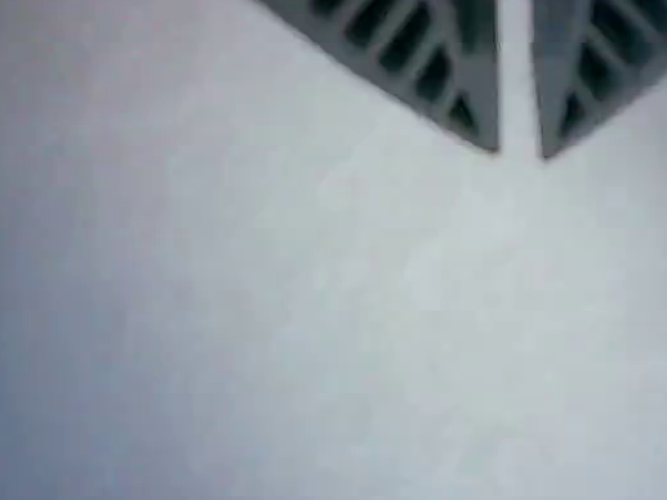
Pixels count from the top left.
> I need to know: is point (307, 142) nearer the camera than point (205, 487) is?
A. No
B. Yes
A
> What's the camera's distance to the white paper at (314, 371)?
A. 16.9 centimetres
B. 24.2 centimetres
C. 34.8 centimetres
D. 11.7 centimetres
A
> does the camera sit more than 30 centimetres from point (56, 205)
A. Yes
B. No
B
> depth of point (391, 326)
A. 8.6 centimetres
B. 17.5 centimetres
B
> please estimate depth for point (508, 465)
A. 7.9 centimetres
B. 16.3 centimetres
B
